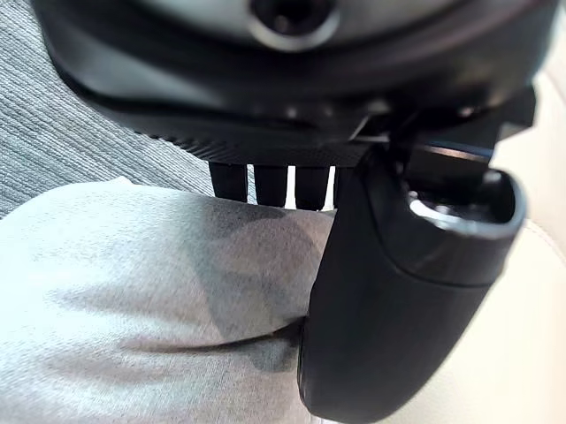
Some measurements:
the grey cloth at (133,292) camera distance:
82 mm
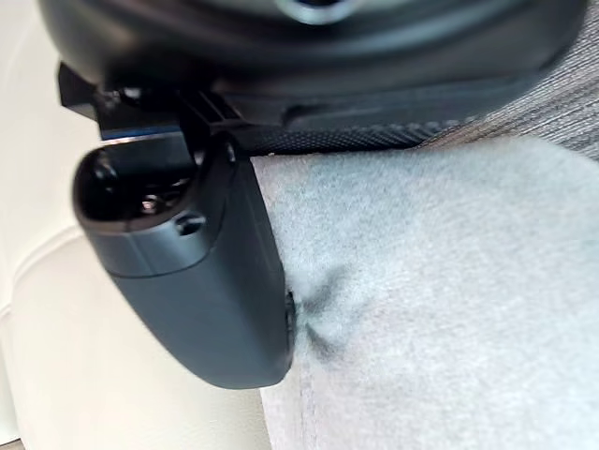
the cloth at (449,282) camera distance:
90 mm
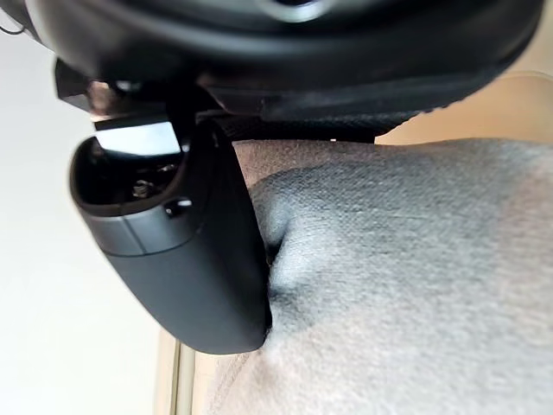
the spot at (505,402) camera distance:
61 mm
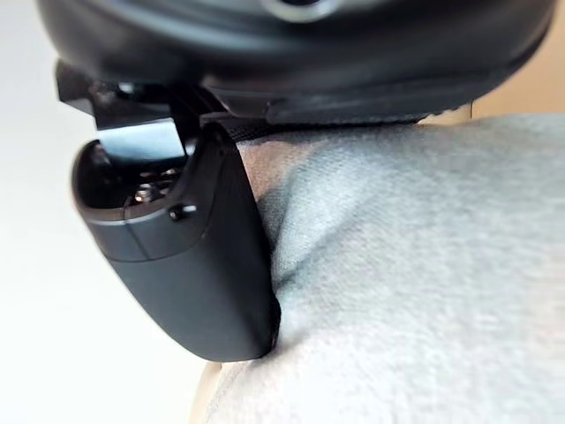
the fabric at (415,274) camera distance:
65 mm
